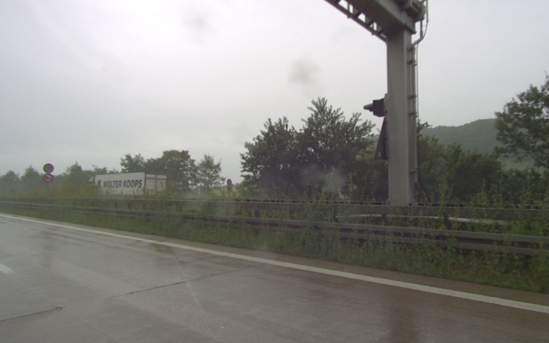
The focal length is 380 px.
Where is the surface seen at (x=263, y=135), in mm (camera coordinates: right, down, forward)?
(-1183, -4007, 43464)

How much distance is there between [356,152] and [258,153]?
10606 millimetres

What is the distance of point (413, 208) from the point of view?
23.9ft

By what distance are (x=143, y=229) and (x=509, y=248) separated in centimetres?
1141

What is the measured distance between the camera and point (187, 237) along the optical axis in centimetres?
1164

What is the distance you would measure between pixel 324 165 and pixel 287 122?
22.5 ft

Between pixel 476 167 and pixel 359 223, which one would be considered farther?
pixel 476 167

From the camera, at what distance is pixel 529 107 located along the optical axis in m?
23.4

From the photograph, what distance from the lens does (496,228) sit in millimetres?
6143

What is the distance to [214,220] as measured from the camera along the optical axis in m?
11.5

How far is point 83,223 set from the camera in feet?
56.7

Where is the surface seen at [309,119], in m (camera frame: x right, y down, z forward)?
(3.73, -5.33, 40.33)

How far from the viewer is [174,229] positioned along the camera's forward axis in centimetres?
1236

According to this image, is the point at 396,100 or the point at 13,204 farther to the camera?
the point at 13,204

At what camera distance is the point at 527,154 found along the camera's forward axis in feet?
83.4

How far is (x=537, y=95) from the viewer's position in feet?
77.5

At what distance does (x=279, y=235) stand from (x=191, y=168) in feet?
206

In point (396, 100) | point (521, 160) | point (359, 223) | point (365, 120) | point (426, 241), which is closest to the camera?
point (426, 241)

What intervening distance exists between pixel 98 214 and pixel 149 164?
57165 mm

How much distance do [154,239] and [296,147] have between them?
29294 mm

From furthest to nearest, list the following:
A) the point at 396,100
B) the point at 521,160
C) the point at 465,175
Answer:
the point at 465,175 > the point at 521,160 > the point at 396,100

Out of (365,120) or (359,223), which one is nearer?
(359,223)

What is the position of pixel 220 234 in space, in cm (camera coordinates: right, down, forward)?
(-152, 175, 1092)
